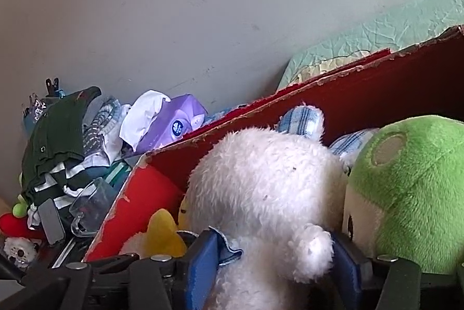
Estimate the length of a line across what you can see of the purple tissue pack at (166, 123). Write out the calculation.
Real size ≈ 12.9 cm
Endpoints: (141, 139), (200, 103)
Apparent size = √((200 − 141)² + (139 − 103)²) = 69 px
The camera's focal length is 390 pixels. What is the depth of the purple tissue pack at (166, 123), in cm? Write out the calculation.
Distance = focal length × real size ÷ apparent size = 390 × 12.9 ÷ 69 = 72.9 cm
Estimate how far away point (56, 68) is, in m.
0.848
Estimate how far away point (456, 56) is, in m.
0.205
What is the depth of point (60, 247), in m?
0.690
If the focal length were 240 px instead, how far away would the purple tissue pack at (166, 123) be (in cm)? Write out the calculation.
Distance = focal length × real size ÷ apparent size = 240 × 12.9 ÷ 69 = 44.9 cm
